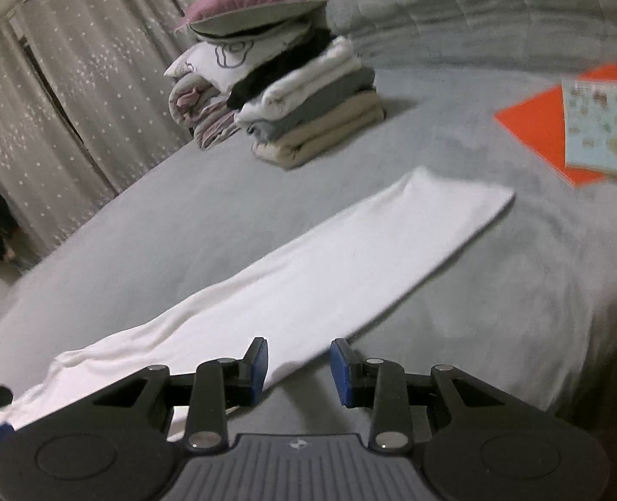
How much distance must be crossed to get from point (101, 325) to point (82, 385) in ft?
0.37

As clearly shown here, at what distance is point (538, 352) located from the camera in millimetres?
117

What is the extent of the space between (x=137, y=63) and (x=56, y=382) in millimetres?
2562

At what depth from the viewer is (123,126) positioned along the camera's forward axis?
2091 millimetres

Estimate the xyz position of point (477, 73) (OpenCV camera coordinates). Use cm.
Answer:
(28.5, -30.3, 41.9)

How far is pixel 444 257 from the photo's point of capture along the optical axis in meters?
0.19

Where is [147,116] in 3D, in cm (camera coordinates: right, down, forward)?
(-126.9, -109.0, 214.5)

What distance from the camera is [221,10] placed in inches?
26.20

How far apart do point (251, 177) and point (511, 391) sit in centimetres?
47.8

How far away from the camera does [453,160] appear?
0.892 feet

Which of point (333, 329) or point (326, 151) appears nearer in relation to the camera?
point (333, 329)

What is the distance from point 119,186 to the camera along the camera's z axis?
2.24m

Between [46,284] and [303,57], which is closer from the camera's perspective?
[303,57]

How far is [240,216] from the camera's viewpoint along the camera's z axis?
40.0 cm

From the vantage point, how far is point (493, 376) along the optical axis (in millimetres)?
122

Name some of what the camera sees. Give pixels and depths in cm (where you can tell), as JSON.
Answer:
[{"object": "grey bed", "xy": [176, 214], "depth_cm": 55.4}, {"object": "orange folder", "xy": [539, 125], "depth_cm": 24.2}, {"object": "light blue booklet", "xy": [598, 125]}, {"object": "long white garment", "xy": [338, 266], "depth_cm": 22.9}, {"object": "pink-topped pillow", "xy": [252, 1], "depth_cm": 67.8}, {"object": "quilted grey cover", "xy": [487, 22]}]

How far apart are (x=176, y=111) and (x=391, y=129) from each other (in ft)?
2.85
